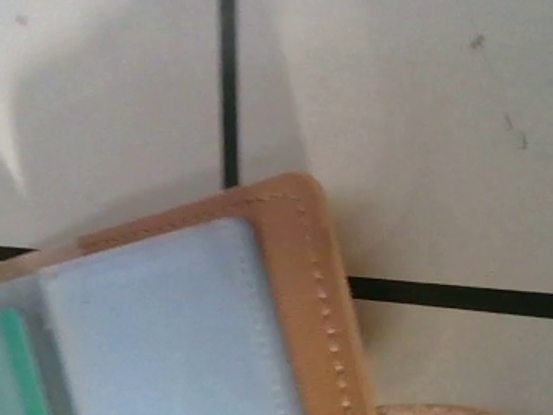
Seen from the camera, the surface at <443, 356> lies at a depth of 106 mm.
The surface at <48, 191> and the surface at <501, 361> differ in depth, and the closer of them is the surface at <501, 361>.
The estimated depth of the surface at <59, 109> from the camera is 137 mm.
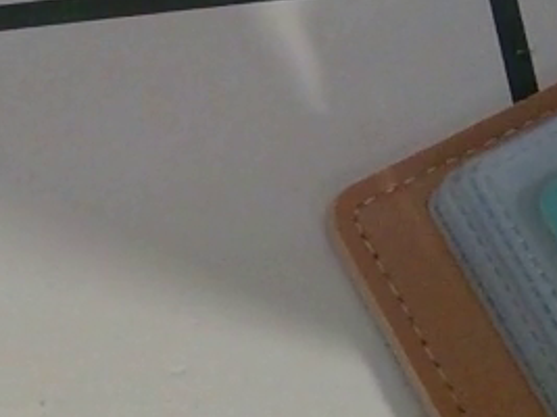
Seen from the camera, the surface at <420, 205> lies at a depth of 112 mm.
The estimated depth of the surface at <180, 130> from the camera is 111 mm.
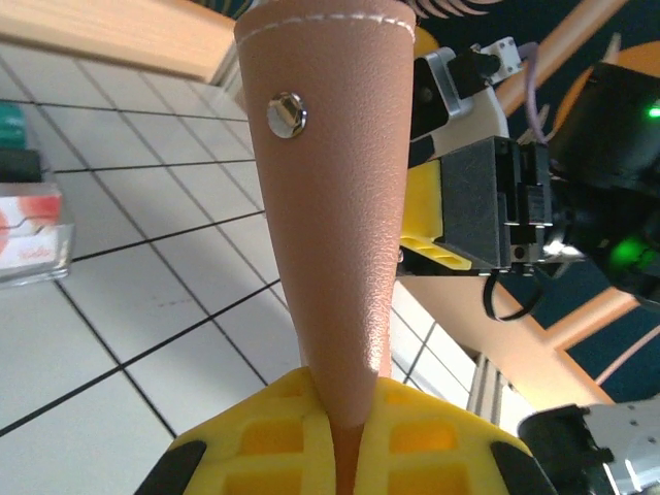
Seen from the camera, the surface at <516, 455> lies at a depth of 60 mm.
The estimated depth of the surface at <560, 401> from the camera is 706 mm.
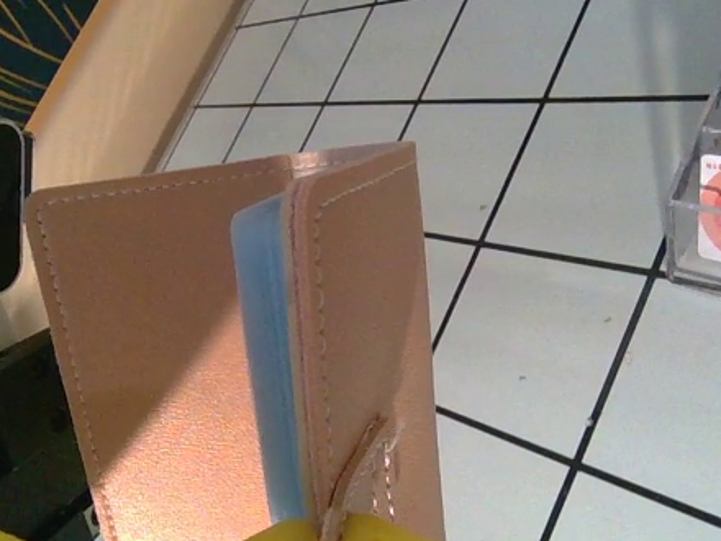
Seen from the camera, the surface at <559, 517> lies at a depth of 294 mm.
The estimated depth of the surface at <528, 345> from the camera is 343 mm.
